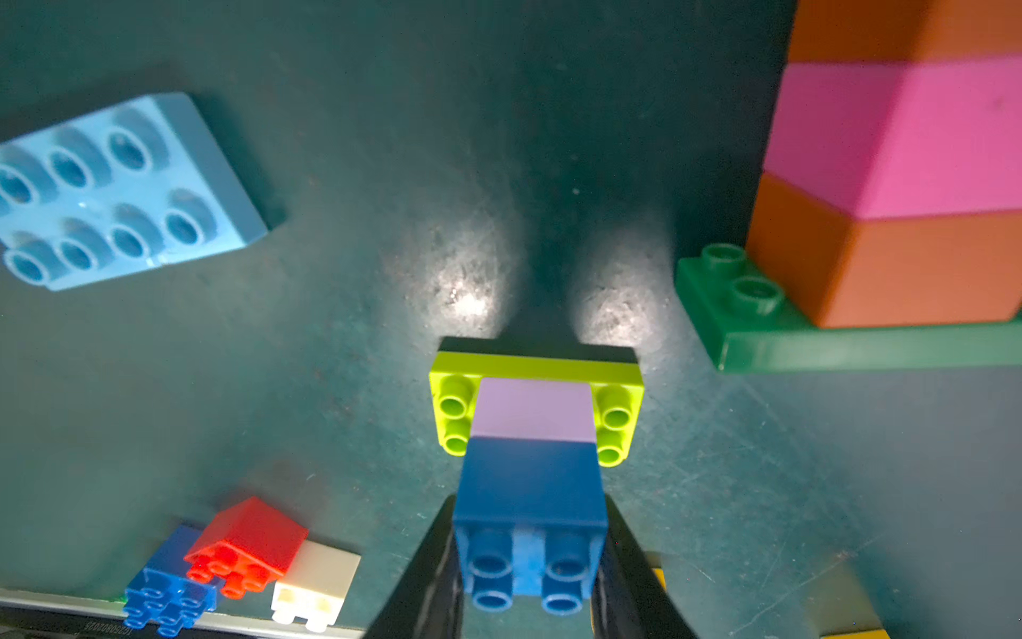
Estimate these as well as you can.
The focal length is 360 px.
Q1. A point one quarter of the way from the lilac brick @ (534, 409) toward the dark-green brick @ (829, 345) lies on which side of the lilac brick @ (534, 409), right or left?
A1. right

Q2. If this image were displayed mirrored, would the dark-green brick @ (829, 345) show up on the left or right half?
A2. left

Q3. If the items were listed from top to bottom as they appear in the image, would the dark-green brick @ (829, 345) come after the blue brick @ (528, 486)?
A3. no

